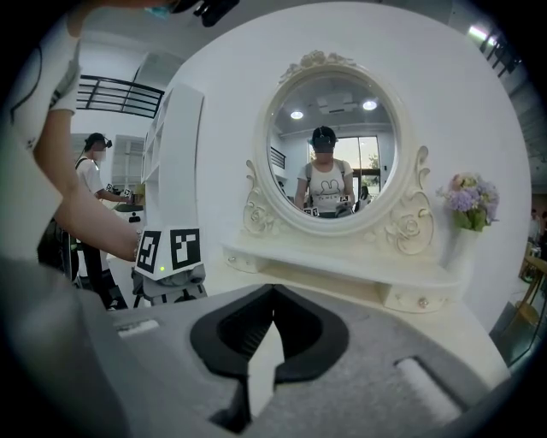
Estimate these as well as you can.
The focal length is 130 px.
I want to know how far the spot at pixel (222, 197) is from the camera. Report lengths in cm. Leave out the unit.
67.7
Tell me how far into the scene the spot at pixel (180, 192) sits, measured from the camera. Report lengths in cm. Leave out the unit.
73.6
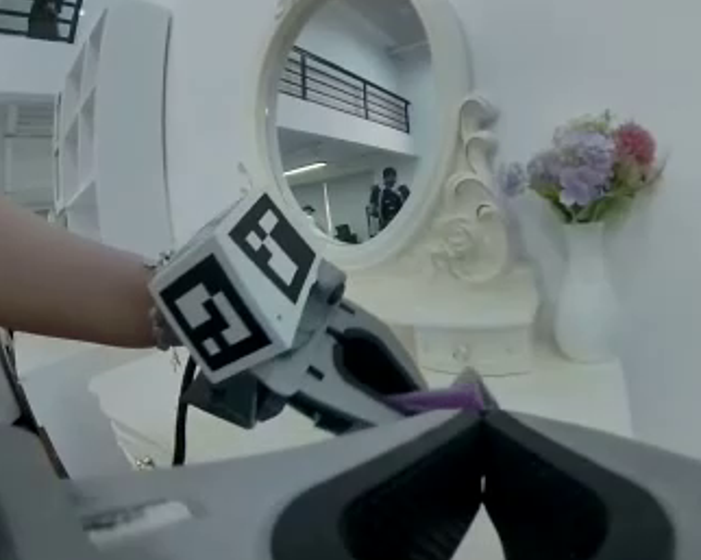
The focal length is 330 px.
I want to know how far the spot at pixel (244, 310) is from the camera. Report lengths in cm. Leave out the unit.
16.5
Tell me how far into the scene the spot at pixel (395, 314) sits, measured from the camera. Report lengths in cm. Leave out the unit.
51.3
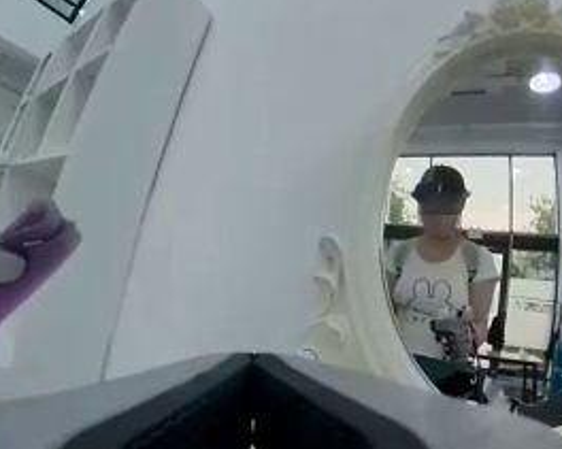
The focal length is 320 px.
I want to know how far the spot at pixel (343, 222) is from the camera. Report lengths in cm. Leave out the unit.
50.0
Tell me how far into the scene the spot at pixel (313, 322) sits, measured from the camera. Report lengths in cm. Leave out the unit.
48.3
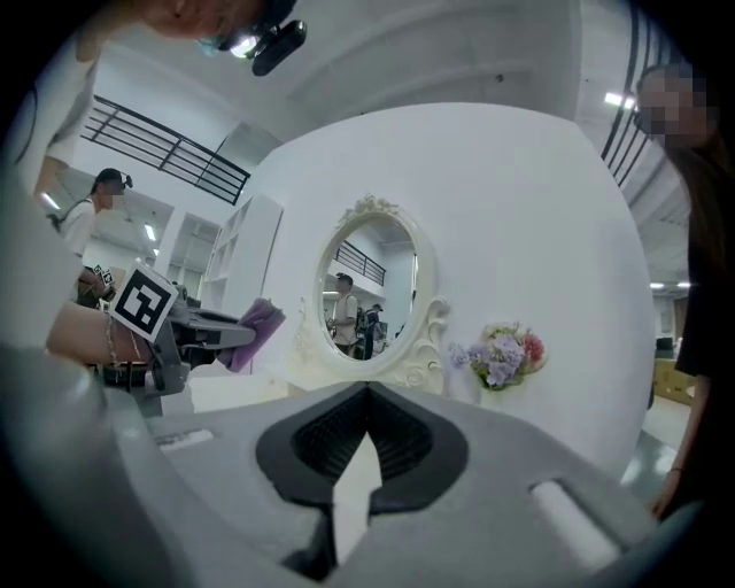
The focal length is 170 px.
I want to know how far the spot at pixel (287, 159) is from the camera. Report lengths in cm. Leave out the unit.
159.5
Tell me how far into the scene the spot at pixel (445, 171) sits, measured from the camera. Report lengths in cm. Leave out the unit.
57.6
